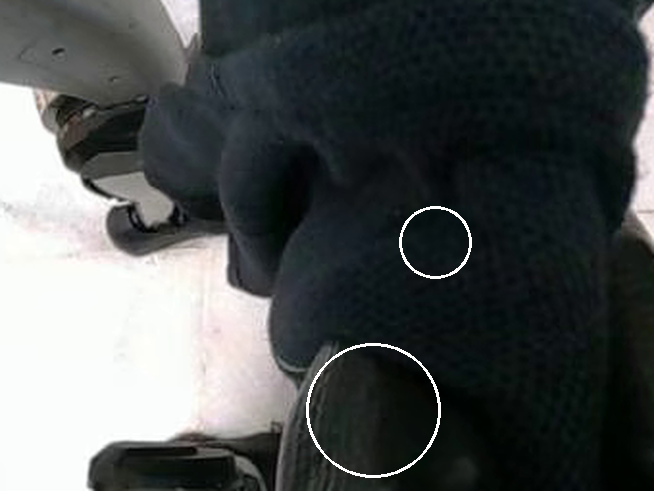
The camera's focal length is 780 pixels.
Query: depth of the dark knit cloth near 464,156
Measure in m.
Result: The dark knit cloth near 464,156 sits 0.060 m from the camera.
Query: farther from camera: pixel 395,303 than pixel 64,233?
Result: no
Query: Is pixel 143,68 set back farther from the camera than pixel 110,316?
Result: no
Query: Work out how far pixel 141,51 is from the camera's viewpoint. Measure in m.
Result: The distance from the camera to pixel 141,51 is 0.384 m.
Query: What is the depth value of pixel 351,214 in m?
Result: The distance from the camera to pixel 351,214 comes out to 0.072 m.
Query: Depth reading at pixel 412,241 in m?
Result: The picture puts pixel 412,241 at a depth of 0.063 m.
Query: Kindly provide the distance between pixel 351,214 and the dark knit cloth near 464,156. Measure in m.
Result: The distance of pixel 351,214 from the dark knit cloth near 464,156 is about 0.015 m.
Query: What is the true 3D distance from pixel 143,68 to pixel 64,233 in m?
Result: A straight line from pixel 143,68 to pixel 64,233 would be 0.470 m long.
